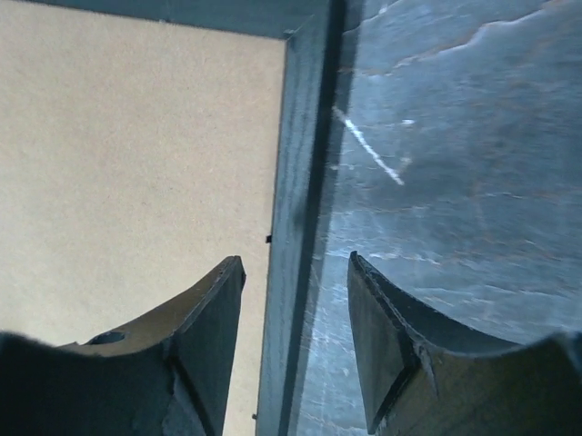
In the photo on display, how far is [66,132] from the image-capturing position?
224 mm

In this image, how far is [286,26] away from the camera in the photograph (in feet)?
0.476

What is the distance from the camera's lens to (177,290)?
23.1 centimetres

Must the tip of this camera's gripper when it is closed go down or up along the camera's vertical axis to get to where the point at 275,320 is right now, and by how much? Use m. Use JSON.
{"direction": "down", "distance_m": 0.038}

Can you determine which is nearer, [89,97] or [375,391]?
[375,391]

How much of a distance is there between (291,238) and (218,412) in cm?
10.2

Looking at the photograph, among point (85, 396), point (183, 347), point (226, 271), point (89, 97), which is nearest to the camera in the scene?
point (85, 396)

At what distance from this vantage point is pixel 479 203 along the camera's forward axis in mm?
142

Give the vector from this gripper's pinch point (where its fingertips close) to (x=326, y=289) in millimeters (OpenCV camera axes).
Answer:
(16, 17, 42)

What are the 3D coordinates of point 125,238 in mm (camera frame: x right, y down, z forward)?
(-99, 12, 236)

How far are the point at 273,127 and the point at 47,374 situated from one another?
0.456ft

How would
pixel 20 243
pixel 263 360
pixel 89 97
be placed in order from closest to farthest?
pixel 89 97
pixel 263 360
pixel 20 243

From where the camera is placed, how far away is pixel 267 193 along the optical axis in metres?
0.179

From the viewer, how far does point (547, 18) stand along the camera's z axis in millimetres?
113

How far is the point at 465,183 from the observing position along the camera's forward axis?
14.2 cm

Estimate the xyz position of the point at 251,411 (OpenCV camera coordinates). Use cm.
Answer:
(-2.6, 12.9, 25.9)

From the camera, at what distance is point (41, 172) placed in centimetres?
25.1

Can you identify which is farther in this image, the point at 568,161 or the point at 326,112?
the point at 326,112

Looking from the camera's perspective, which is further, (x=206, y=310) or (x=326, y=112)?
(x=326, y=112)

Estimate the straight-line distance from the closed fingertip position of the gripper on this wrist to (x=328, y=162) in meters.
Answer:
0.046

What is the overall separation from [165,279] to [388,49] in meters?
0.174

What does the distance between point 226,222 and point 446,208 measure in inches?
4.00

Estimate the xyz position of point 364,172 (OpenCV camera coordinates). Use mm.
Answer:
(30, -19, 158)

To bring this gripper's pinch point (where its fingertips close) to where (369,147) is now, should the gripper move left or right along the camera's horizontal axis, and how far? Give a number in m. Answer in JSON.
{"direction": "right", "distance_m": 0.030}

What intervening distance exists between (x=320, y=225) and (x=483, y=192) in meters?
0.069

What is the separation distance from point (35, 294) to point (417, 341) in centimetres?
34.7

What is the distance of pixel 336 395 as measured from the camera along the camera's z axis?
218 millimetres
